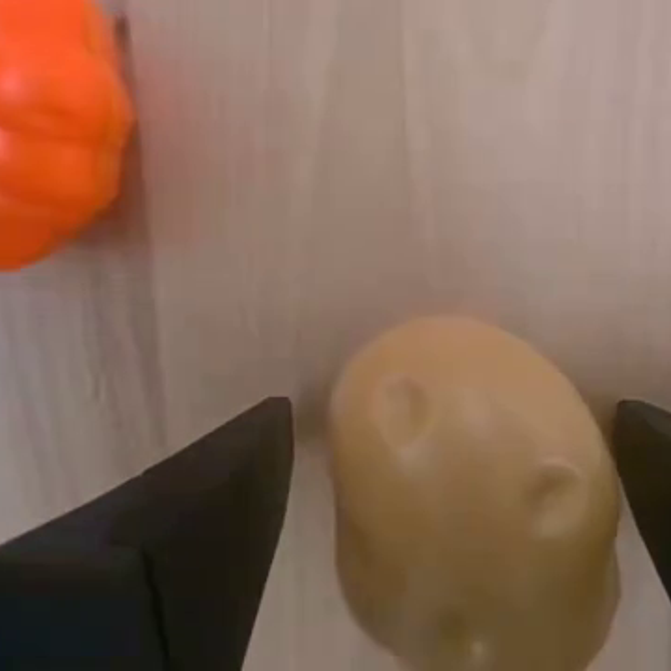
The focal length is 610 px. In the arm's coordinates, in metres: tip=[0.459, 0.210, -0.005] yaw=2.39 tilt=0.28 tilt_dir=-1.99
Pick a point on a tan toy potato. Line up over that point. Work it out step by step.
Tan toy potato: pixel (476, 491)
Spot straight below the gripper: (465, 435)
Gap right in the image ≈ 0.002 m
Gap up in the image ≈ -0.002 m
Image right, in the arm's axes = (cos(yaw), sin(yaw)) = (cos(2.39), sin(2.39)) = (-0.731, 0.683)
Image up, in the arm's axes = (-sin(yaw), cos(yaw)) = (-0.683, -0.731)
Move = gap right × image right + gap up × image up = 0.002 × (-0.731, 0.683) + (-0.002) × (-0.683, -0.731) = (0.000, 0.003) m
New position = tip + move = (0.459, 0.210) + (0.000, 0.003) = (0.459, 0.213) m
Length of the move = √(0.000² + 0.003²) = 0.003 m
Lined up already (within 0.02 m)? 0.003 < 0.02, so yes
